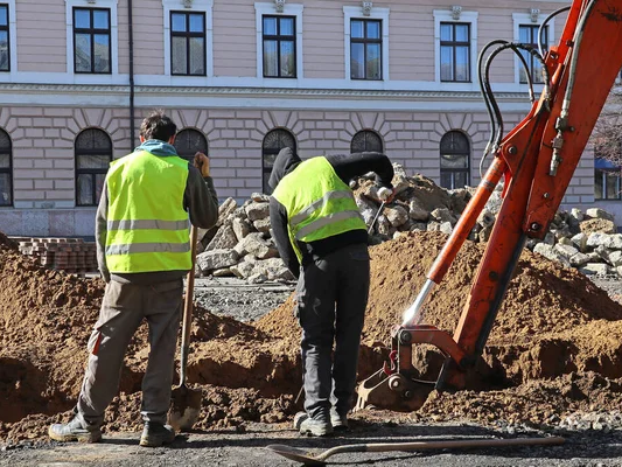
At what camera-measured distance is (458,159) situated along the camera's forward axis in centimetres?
3142

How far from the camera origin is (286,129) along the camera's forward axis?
3001 cm

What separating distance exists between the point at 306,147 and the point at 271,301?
1619 centimetres

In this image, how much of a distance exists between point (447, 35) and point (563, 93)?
26.8 meters

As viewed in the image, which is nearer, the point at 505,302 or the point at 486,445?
the point at 486,445

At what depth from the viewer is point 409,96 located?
30.7 m

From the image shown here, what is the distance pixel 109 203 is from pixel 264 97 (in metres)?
24.8

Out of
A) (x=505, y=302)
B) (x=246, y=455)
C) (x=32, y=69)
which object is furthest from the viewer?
(x=32, y=69)

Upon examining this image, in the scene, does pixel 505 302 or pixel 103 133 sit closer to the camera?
pixel 505 302

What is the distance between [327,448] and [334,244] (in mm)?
1171

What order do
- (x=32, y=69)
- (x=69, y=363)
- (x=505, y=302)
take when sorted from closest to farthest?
(x=69, y=363) < (x=505, y=302) < (x=32, y=69)

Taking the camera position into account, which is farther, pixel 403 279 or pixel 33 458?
pixel 403 279

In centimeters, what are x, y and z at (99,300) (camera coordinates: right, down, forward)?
(-175, 56, 774)

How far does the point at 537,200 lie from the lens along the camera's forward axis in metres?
5.53

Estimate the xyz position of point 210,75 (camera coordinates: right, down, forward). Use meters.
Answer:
(-3.17, -5.00, 29.43)

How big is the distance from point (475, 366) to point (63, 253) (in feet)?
34.8

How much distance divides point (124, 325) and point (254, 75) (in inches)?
995

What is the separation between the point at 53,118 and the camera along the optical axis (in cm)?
2816

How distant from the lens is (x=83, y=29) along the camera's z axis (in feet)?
94.8

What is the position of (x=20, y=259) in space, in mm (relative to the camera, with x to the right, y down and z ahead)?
(-2554, 231, 8200)

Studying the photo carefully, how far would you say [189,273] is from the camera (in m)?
5.58

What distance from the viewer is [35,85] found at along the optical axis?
27980 mm

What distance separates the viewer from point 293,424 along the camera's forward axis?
5802 mm
